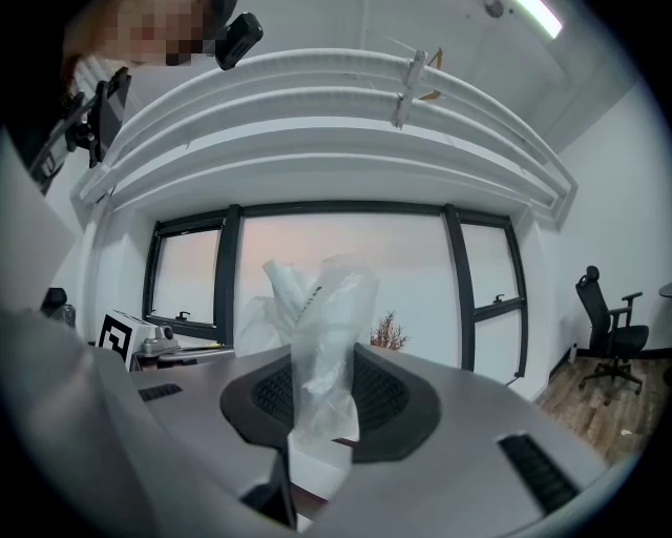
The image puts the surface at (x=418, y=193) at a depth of 40in.
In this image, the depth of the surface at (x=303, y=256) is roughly 41in.
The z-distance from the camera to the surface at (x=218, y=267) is 37in.
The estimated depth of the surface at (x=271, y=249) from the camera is 42in.
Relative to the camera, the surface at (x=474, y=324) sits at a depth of 37in.
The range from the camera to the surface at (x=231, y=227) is 39in.
